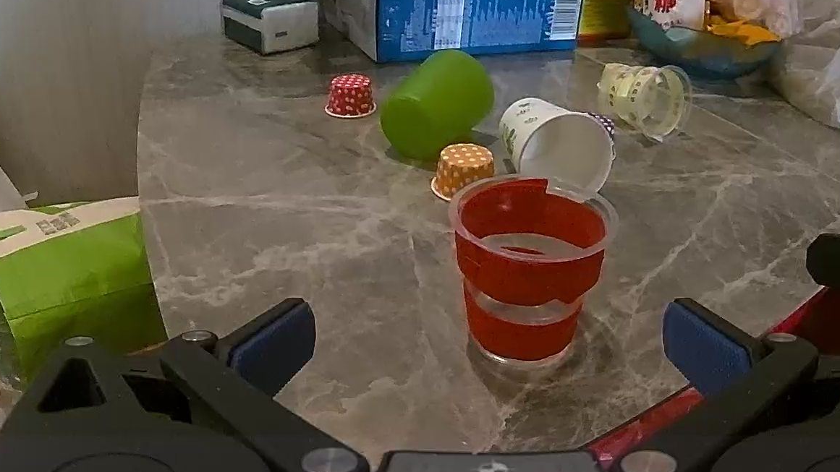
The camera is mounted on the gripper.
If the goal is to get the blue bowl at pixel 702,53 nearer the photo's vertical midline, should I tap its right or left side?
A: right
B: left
A
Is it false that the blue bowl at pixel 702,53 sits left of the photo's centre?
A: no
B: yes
B
